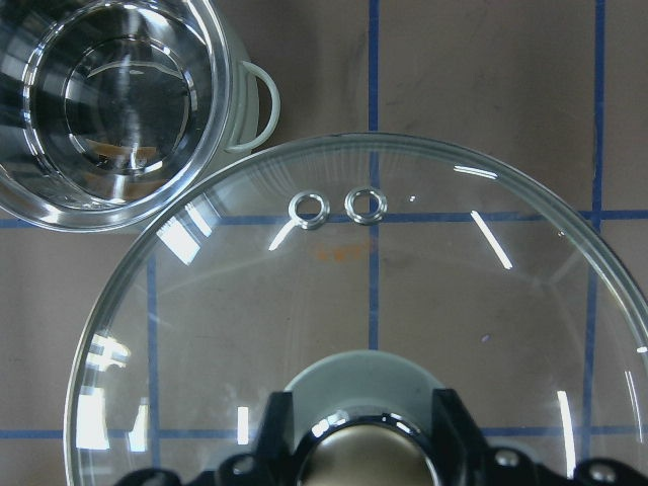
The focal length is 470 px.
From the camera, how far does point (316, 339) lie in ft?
1.634

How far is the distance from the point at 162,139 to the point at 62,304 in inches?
8.83

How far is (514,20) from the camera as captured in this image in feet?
1.575

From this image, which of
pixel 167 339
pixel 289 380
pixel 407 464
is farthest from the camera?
pixel 289 380

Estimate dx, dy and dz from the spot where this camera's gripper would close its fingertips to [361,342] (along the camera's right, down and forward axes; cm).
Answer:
(2.3, 4.9, 33.8)

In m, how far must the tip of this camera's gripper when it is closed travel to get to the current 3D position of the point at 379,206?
0.117

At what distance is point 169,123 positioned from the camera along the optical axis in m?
0.443

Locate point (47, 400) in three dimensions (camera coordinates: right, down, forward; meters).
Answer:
(-0.316, 0.179, 0.519)

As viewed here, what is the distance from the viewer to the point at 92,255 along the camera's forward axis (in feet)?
1.660

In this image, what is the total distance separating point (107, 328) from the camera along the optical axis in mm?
208

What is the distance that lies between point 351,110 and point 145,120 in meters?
0.205

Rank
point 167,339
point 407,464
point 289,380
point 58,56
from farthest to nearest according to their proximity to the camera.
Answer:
point 58,56 > point 289,380 > point 167,339 > point 407,464

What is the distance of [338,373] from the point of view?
16.6cm

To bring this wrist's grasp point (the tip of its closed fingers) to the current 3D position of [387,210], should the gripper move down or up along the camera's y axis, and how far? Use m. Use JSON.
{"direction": "up", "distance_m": 0.076}

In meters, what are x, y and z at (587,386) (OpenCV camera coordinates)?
(0.256, 0.146, 0.464)

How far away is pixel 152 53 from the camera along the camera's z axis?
44.2 cm

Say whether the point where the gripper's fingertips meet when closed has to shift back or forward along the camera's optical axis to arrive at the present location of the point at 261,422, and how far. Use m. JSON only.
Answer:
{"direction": "back", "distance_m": 0.025}

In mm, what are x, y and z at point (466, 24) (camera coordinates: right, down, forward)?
(140, -222, 481)

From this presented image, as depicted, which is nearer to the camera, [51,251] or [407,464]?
[407,464]

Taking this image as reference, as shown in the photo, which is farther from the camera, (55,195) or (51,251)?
(51,251)

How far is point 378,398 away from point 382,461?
0.025 metres

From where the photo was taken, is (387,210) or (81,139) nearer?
(387,210)

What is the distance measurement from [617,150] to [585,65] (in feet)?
0.309

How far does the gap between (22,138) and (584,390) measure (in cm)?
58.5

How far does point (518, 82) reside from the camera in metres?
0.485

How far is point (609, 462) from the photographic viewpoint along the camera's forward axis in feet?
0.339

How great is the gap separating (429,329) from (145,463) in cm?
33.5
